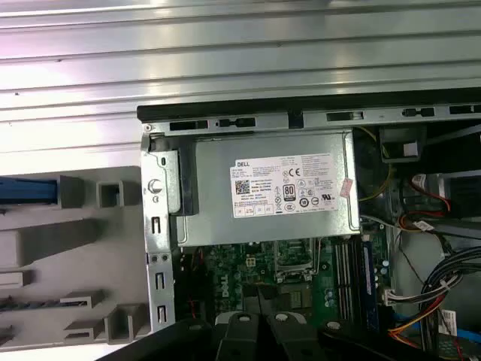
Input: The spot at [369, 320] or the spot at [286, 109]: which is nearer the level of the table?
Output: The spot at [369, 320]
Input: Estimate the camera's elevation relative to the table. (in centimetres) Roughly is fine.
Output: Approximately 37 cm
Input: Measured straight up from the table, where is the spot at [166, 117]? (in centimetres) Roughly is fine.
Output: Approximately 17 cm
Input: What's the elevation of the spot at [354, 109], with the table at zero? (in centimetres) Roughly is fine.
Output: Approximately 16 cm
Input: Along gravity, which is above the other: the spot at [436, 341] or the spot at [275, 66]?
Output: The spot at [436, 341]
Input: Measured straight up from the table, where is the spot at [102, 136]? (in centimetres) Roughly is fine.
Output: Approximately 0 cm
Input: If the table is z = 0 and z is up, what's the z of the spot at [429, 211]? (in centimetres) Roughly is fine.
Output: Approximately 7 cm
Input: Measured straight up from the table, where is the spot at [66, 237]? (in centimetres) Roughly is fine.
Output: Approximately 7 cm
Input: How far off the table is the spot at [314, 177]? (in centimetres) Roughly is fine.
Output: Approximately 15 cm
